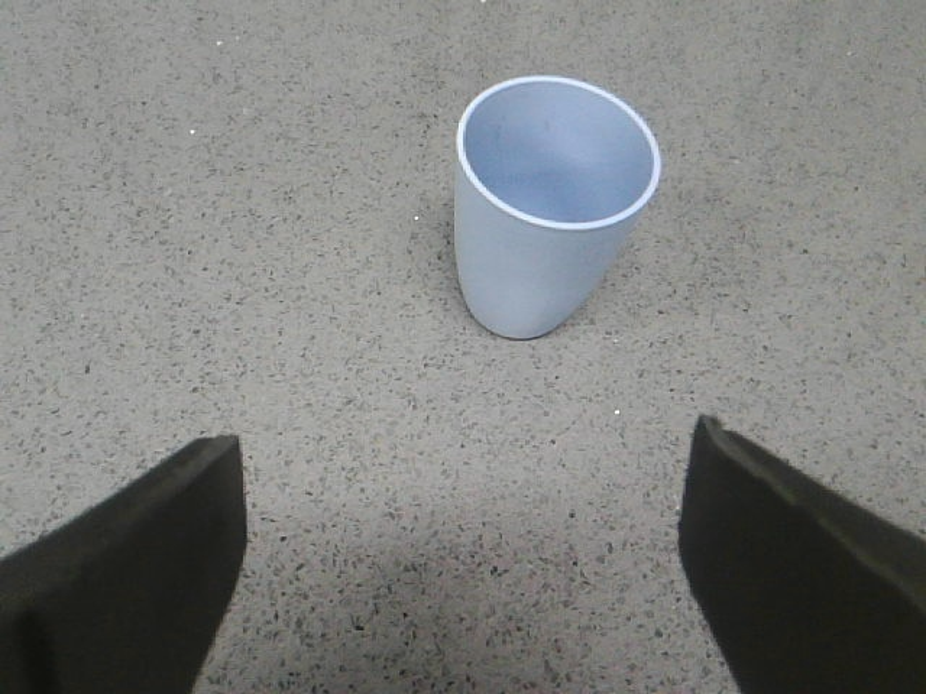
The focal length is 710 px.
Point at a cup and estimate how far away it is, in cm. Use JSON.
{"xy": [557, 159], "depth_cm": 31.8}
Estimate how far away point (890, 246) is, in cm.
39.9
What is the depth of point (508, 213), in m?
0.249
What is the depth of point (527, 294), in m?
0.296
